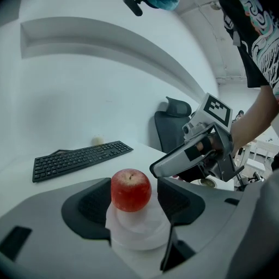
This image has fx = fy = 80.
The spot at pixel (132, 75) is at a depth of 51.8 cm.
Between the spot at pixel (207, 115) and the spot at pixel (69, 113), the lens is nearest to the spot at pixel (207, 115).
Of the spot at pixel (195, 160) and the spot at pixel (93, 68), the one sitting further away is the spot at pixel (93, 68).
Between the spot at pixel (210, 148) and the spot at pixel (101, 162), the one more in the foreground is the spot at pixel (210, 148).
